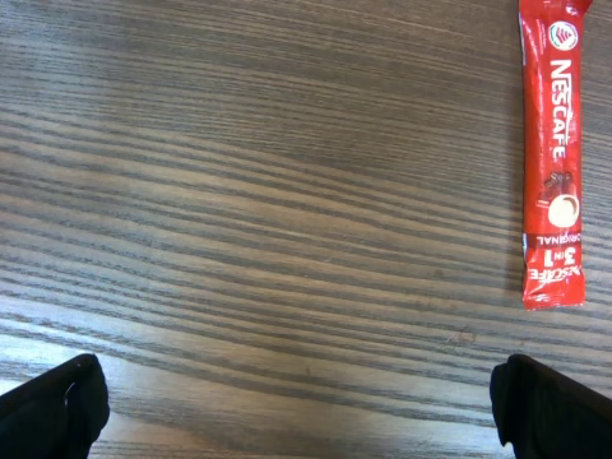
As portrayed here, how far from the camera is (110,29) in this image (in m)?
0.18

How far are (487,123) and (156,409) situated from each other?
0.711 feet

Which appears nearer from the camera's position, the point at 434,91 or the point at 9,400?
the point at 9,400

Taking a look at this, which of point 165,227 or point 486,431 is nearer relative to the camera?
point 165,227

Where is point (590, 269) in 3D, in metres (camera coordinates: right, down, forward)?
(0.153, 0.022, 0.220)

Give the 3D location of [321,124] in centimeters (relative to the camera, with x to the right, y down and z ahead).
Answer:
(0.8, -5.0, 19.7)

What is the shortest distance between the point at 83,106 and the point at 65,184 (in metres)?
0.04

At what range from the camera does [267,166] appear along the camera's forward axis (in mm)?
196

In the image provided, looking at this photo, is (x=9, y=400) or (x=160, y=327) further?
(x=160, y=327)

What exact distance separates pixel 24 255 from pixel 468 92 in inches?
8.82

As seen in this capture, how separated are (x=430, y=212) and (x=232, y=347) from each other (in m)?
0.12

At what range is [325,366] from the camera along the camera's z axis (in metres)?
0.21

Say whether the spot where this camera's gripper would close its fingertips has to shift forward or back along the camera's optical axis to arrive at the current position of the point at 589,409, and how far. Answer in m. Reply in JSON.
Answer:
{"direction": "back", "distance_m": 0.027}

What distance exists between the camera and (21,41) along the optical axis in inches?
7.04

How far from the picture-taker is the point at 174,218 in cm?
19.3

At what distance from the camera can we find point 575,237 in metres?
0.21

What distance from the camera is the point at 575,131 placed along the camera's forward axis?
0.658ft

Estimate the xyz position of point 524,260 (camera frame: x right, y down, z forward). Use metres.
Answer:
(0.112, 0.016, 0.211)

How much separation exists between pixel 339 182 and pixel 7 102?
153mm

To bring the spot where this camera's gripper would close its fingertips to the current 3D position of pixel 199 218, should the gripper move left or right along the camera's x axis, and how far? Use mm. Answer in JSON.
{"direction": "left", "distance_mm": 49}

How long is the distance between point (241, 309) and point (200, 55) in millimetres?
120

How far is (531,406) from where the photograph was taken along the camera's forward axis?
8.5 centimetres

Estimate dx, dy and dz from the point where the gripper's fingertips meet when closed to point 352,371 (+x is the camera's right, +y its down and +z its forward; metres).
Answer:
(0.025, 0.038, 0.115)

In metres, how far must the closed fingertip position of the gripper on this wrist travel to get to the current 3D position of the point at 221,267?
0.11

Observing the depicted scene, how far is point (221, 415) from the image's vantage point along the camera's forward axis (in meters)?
0.20

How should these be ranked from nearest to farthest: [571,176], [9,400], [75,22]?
[9,400] < [75,22] < [571,176]

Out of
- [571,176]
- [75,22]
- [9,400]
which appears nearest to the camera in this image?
[9,400]
